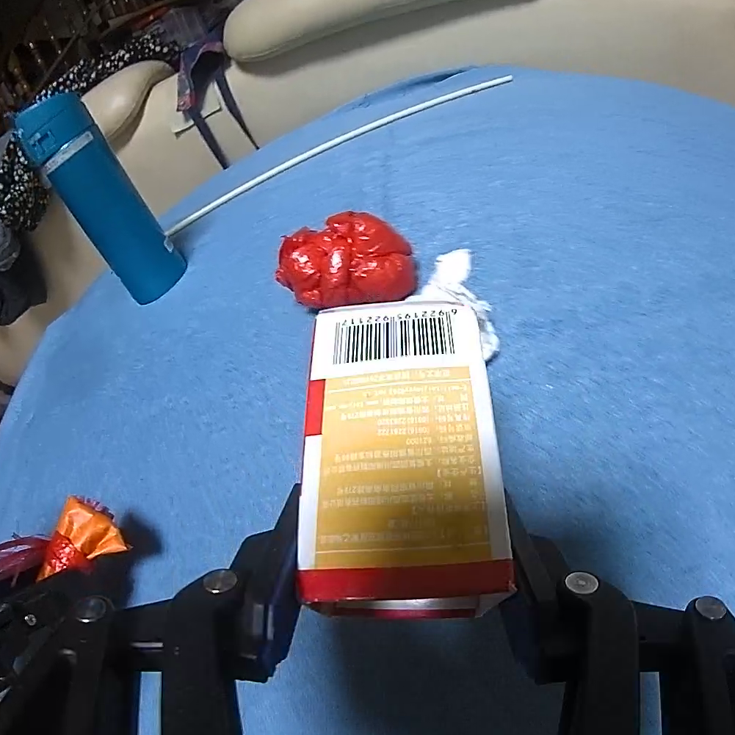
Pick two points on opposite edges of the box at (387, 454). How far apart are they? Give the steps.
Physical span ≈ 4.5 cm
Edge pixels: (303, 455), (499, 453)
Span in pixels = √((499 − 303)² + (455 − 453)²) = 196 px
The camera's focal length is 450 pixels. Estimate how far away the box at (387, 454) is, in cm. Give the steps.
Depth = focal length × physical span / span in pixels = 450 × 4.5 / 196 = 10.3 cm
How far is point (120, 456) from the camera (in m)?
0.26
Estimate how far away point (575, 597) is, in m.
0.07
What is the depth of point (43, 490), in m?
0.27
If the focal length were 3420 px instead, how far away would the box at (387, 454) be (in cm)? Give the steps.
Depth = focal length × physical span / span in pixels = 3420 × 4.5 / 196 = 78.5 cm
